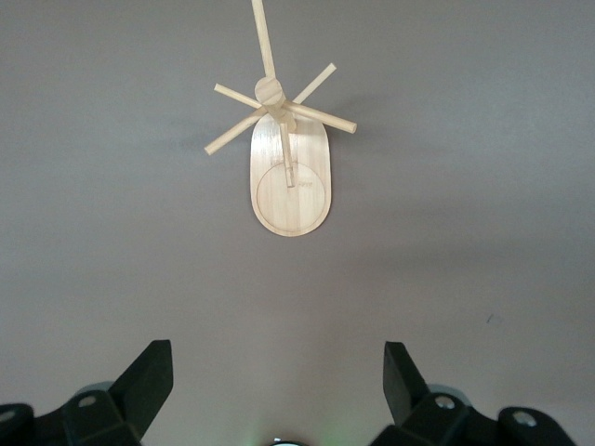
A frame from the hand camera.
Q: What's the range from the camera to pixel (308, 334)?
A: 66.7 centimetres
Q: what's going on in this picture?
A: a light wooden stand with several pegs sticking out sits on a plain grey surface, with two black gripper fingers at the bottom of the view.
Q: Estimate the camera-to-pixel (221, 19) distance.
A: 58.1 centimetres
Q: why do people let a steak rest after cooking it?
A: resting helps the meat hold on to its juices when you cut it.
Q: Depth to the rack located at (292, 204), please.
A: 62.0 centimetres
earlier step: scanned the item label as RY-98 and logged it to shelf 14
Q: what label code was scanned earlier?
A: RY-98
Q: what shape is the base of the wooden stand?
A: a long oval with rounded ends
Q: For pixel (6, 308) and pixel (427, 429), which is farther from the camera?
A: pixel (6, 308)
